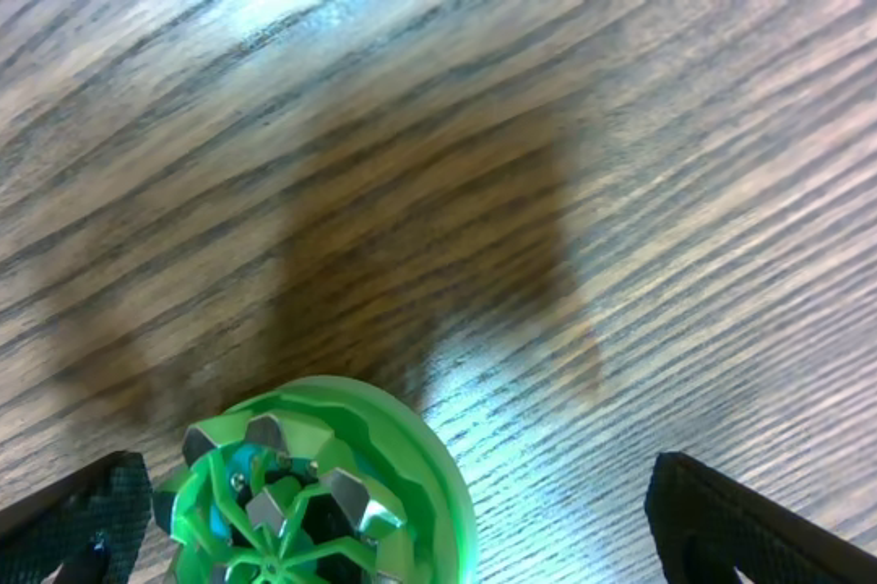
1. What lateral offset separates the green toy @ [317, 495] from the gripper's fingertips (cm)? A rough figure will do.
1 centimetre left.
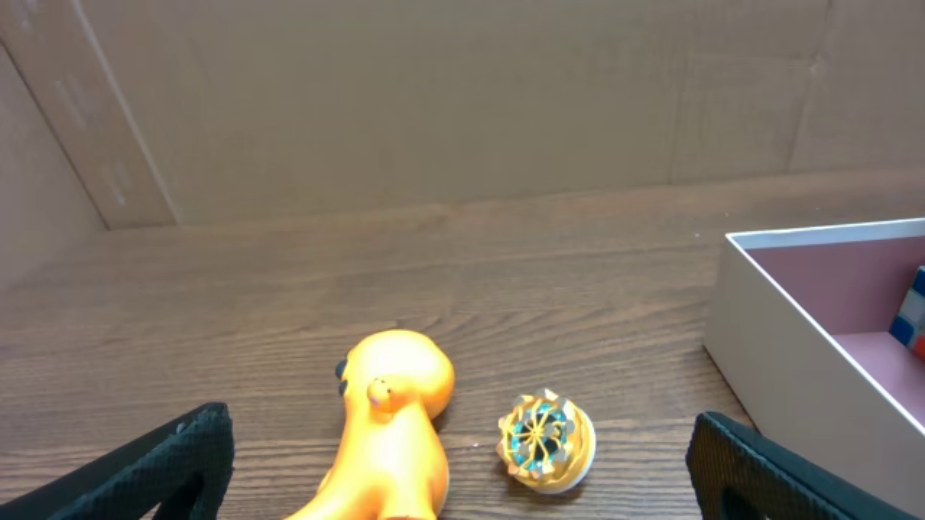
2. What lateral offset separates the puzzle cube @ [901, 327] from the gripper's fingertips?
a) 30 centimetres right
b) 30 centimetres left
a
